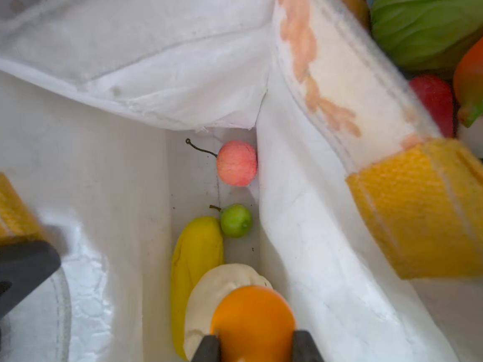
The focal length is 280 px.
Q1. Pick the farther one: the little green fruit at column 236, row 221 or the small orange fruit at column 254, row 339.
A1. The little green fruit

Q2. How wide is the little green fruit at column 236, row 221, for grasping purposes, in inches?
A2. ~1.2 in

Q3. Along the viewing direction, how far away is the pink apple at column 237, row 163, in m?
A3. ~0.249 m

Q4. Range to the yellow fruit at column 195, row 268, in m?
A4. ~0.244 m

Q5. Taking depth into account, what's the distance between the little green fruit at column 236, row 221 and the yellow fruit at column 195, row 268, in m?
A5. ~0.053 m

